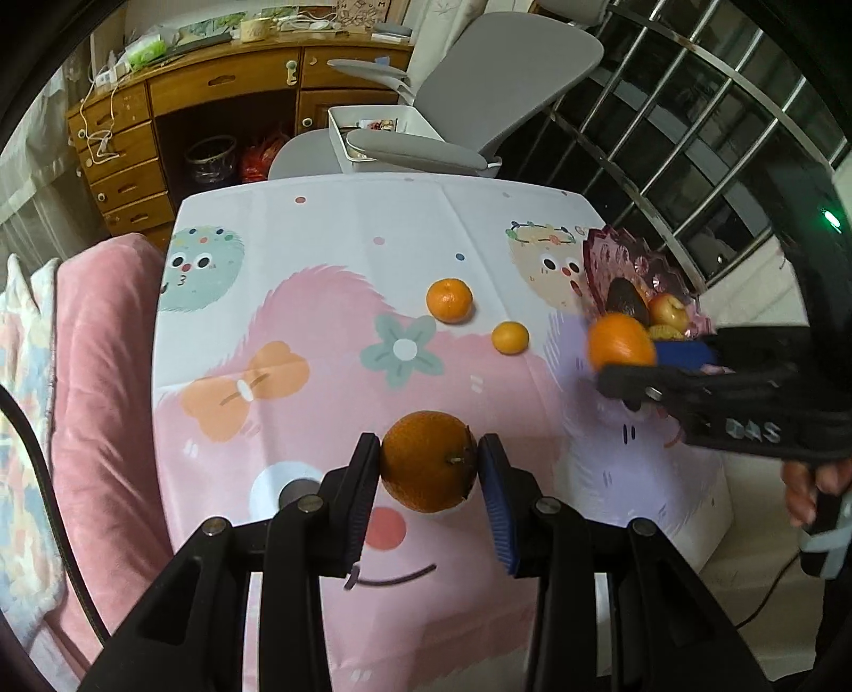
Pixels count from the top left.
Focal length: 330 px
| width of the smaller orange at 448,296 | 4.1 centimeters |
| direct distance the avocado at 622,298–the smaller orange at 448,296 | 21.1 centimeters |
